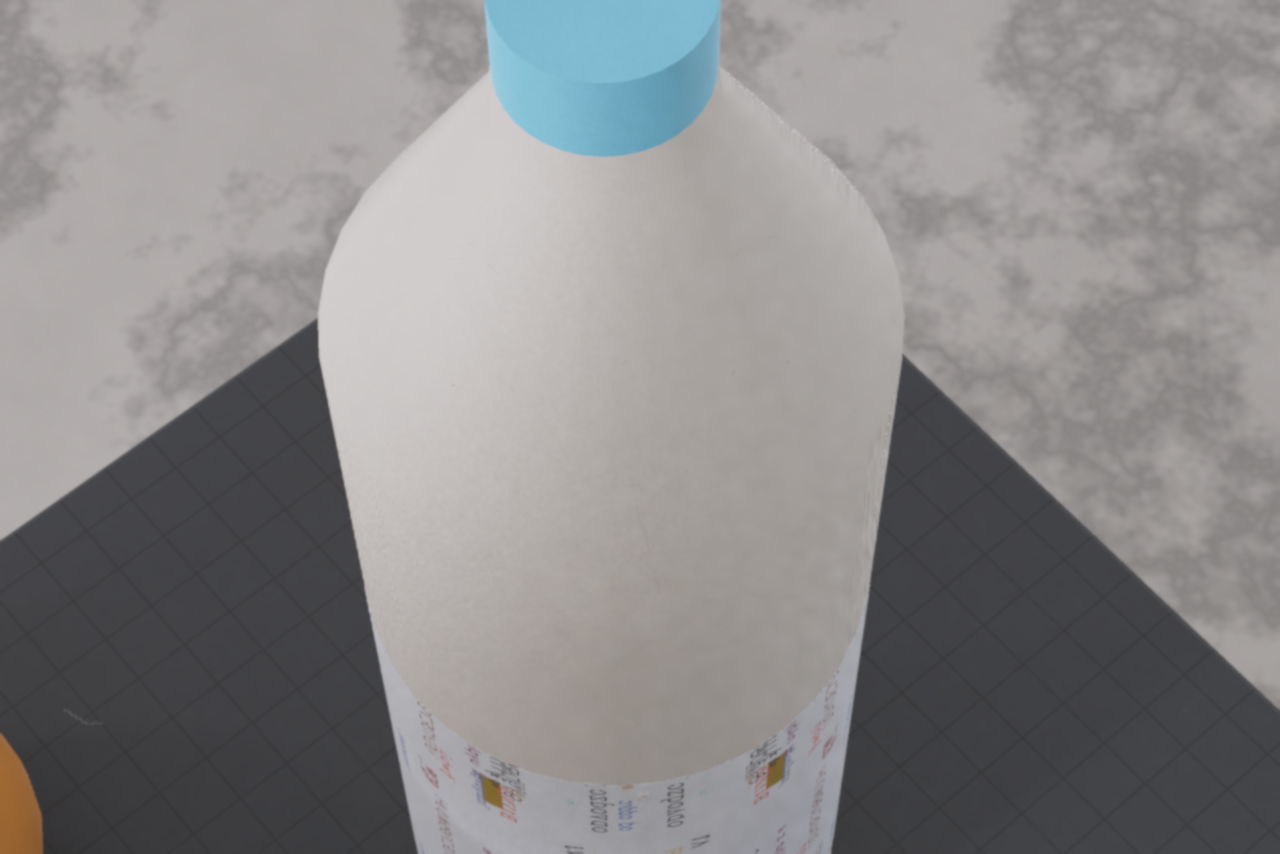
> What depth does the camera see the bottle at (614,445) at?
It's about 0.397 meters away.
> What depth does the camera see pixel (797,828) at?
It's about 0.533 meters away.
> What depth does the camera see pixel (381,651) at?
It's about 0.496 meters away.
> What depth does the camera see pixel (416,813) at?
It's about 0.553 meters away.
> What depth does the camera see pixel (581,440) at?
It's about 0.397 meters away.
